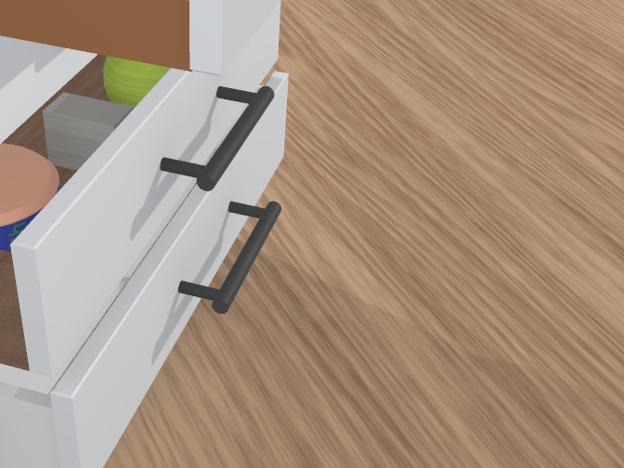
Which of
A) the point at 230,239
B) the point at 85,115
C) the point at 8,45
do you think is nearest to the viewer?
the point at 8,45

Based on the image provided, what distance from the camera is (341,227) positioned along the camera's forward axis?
2.908 ft

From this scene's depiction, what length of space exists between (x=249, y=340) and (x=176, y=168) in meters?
0.25

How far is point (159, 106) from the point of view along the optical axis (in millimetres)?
513

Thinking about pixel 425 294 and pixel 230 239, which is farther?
pixel 425 294

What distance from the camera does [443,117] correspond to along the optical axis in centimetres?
107.5

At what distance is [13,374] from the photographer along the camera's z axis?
1.869ft

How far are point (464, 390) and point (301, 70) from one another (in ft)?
1.80

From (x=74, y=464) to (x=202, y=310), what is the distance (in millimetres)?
300

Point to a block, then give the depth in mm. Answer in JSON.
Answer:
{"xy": [79, 127], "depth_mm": 575}

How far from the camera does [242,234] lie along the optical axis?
86.7 centimetres

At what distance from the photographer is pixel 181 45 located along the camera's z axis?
330 mm

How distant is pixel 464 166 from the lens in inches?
39.02

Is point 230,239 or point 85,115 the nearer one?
point 85,115

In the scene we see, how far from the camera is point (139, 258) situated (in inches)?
26.37

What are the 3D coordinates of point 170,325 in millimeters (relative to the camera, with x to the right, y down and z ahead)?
(-89, 57, 585)

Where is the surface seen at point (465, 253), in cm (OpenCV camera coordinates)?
(14.2, 1.8, 86.7)

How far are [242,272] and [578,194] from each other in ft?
1.60
